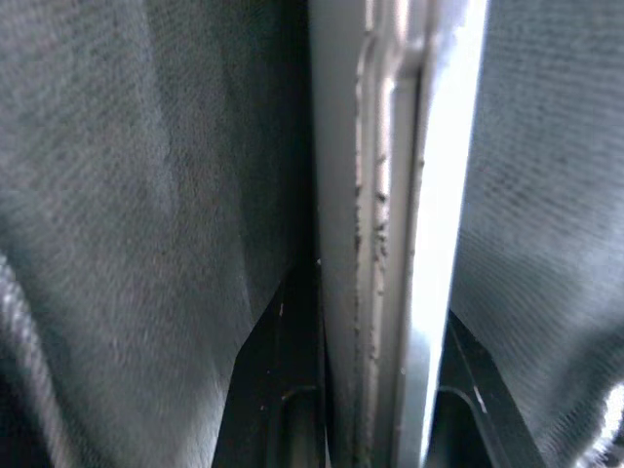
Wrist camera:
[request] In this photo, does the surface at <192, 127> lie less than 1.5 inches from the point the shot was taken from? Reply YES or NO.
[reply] NO
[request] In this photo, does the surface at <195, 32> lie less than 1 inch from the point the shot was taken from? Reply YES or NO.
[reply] NO
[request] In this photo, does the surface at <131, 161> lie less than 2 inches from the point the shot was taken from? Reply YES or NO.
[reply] NO
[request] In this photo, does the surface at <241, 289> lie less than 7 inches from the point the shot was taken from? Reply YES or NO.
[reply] YES
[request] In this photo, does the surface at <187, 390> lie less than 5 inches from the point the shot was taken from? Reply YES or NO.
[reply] YES
